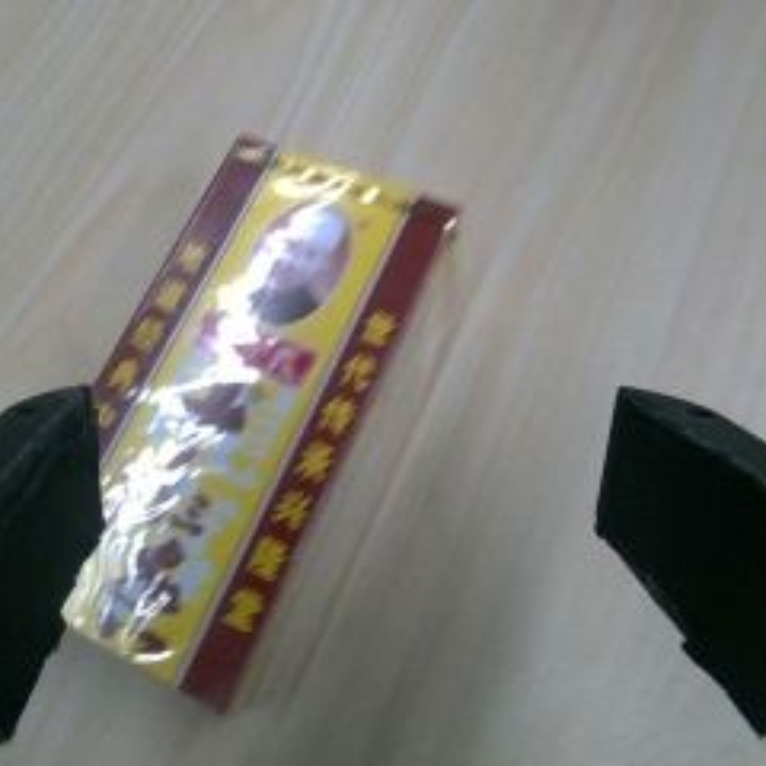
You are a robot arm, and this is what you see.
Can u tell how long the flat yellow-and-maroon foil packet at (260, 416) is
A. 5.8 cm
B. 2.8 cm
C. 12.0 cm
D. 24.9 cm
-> C. 12.0 cm
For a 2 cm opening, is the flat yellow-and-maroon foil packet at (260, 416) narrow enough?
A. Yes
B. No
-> B. No
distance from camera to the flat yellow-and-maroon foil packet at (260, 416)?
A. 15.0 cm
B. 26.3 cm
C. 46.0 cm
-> A. 15.0 cm
